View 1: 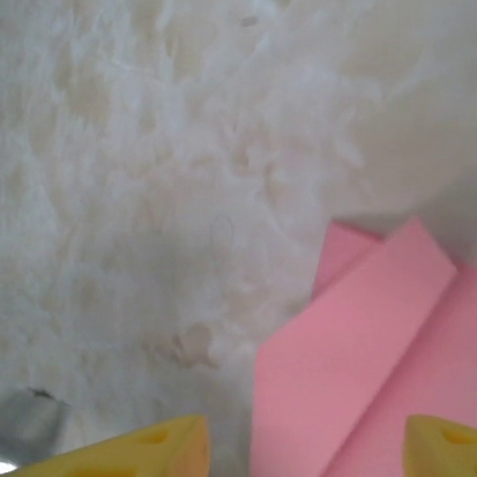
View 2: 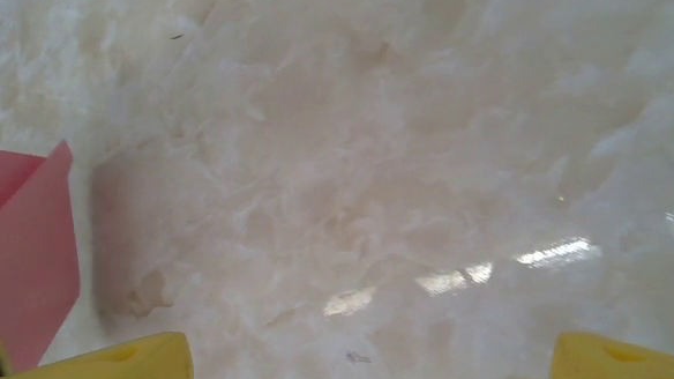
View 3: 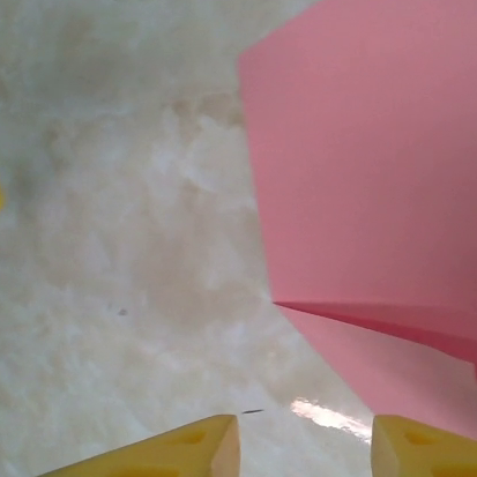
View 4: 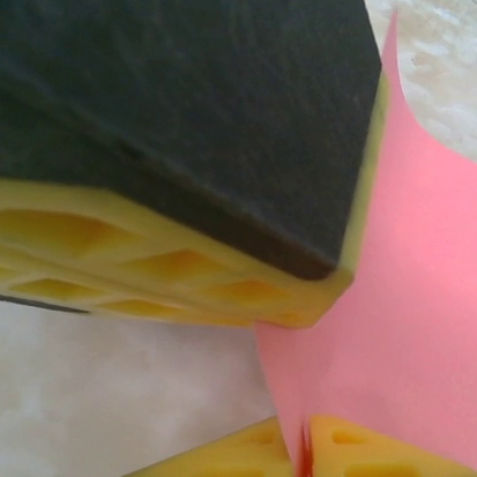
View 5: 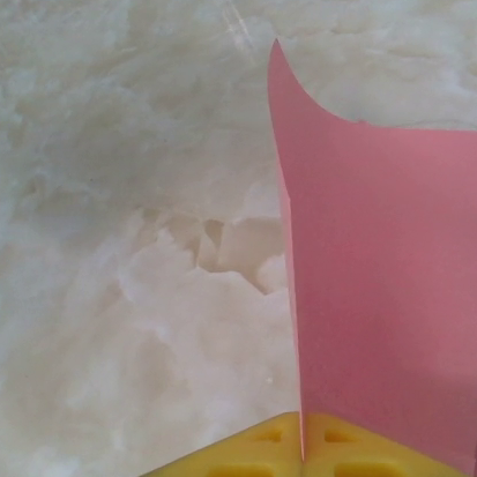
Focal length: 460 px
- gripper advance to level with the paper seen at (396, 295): 4.7 centimetres
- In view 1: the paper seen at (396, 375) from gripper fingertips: 9.1 centimetres
